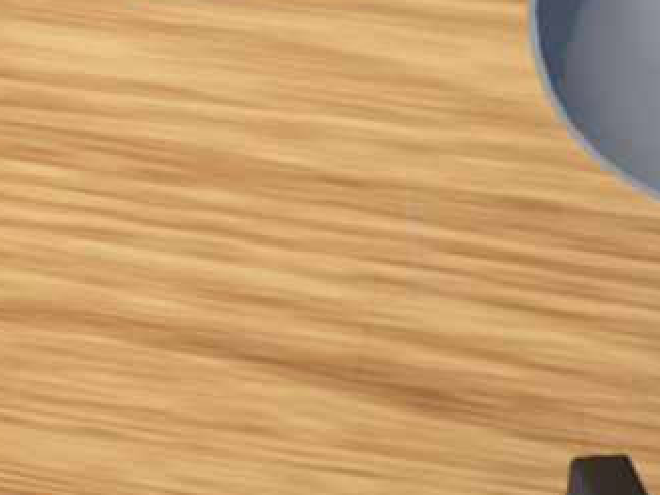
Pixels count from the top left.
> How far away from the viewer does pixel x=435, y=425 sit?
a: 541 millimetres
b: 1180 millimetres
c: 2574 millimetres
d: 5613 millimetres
a: 541 millimetres
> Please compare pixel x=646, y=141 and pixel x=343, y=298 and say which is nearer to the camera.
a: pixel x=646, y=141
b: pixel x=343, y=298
a: pixel x=646, y=141
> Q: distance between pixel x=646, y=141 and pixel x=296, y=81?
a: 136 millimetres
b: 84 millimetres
a: 136 millimetres
